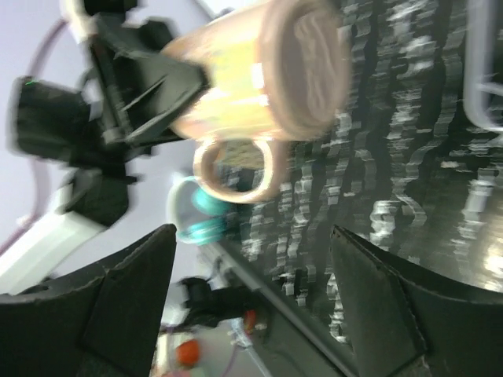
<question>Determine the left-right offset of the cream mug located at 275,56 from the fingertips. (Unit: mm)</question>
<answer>For the cream mug located at 275,56: 13 mm right.</answer>
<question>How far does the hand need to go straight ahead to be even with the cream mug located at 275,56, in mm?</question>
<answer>About 72 mm along the axis.</answer>
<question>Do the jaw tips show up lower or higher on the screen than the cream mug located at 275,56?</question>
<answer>In the shot, the jaw tips appear lower than the cream mug located at 275,56.</answer>
